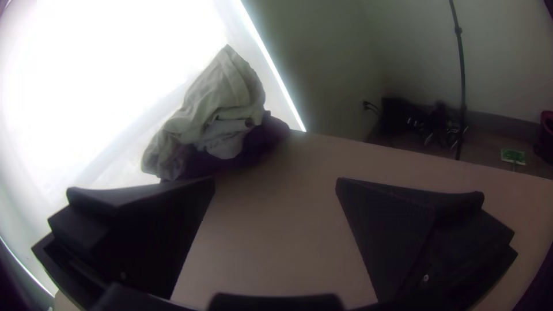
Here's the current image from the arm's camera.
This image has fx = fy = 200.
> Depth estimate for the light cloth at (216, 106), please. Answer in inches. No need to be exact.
Its depth is about 12 in.
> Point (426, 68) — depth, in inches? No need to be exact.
I'd estimate 41 in.
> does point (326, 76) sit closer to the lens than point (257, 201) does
no
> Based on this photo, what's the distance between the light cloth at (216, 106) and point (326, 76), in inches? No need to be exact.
Just about 33 in.
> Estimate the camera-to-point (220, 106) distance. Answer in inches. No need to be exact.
Roughly 12 in from the viewpoint.
